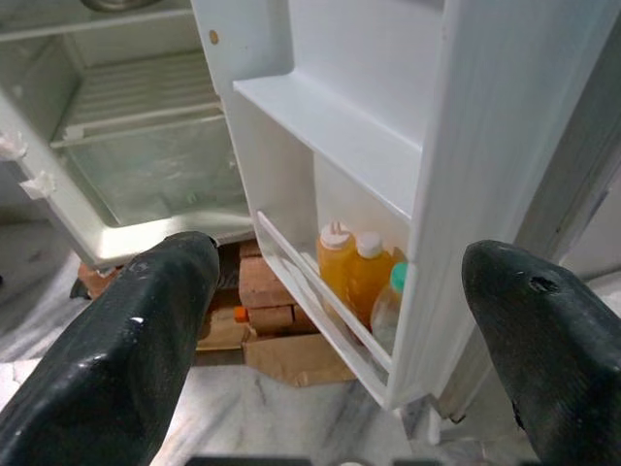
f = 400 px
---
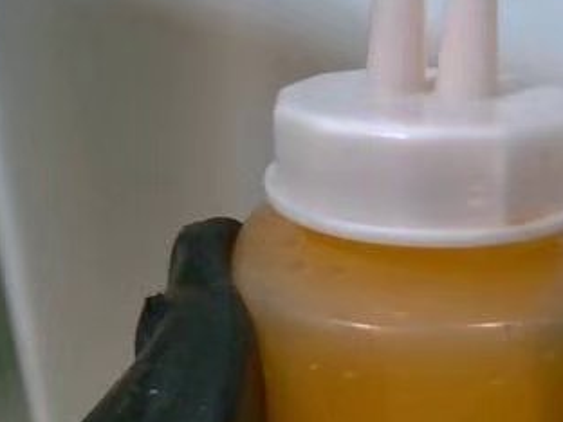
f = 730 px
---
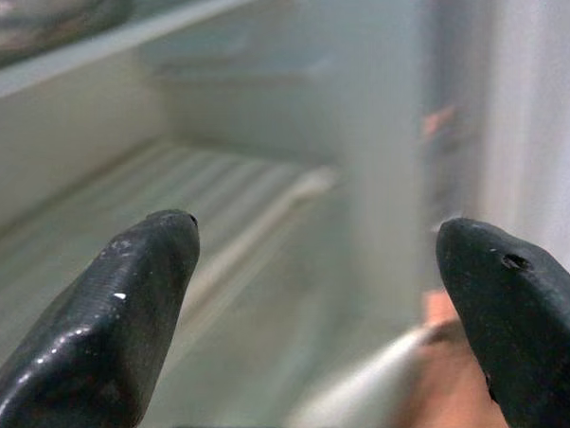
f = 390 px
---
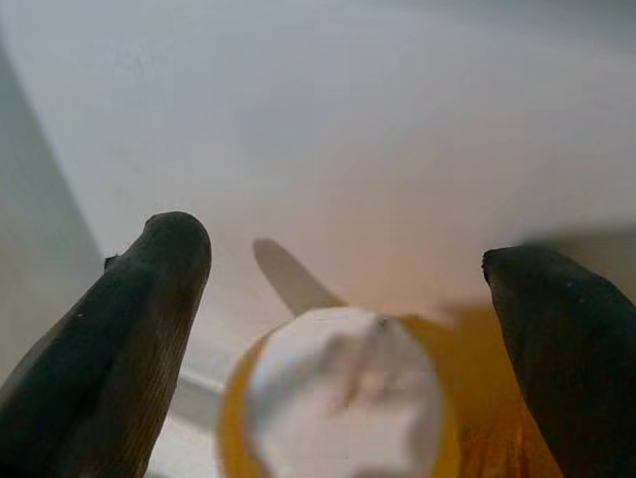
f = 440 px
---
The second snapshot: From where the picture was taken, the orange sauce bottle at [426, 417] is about 65 mm away.
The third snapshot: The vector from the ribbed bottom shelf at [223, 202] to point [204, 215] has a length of 24 mm.
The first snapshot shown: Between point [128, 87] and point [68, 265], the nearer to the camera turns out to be point [128, 87].
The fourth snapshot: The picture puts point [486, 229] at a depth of 99 mm.
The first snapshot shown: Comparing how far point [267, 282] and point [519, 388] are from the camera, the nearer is point [519, 388].
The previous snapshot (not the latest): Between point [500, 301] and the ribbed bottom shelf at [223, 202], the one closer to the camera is point [500, 301].
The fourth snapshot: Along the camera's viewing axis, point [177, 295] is 77 mm out.
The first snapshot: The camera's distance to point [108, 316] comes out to 62 mm.
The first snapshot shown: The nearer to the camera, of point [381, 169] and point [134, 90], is point [381, 169].
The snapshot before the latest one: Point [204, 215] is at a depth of 347 mm.
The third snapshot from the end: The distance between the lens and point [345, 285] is 67 mm.
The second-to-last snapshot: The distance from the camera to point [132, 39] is 211 mm.
